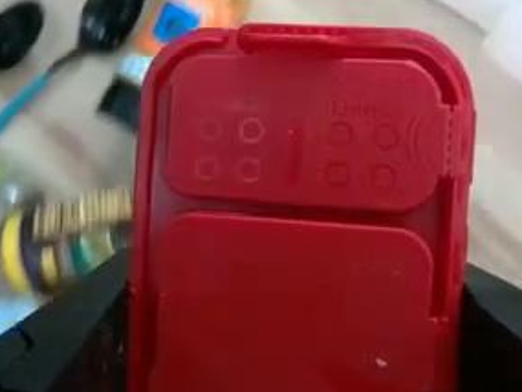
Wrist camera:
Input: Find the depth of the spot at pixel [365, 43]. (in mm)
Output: 81 mm.
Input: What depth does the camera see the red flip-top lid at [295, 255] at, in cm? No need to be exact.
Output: 8 cm.
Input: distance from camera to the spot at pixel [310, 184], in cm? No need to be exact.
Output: 8 cm.
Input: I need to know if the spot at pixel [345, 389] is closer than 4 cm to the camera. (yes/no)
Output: No.
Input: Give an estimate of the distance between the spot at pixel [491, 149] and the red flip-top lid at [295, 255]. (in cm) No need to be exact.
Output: 30 cm.
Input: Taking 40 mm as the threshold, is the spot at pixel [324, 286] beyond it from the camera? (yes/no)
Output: Yes.
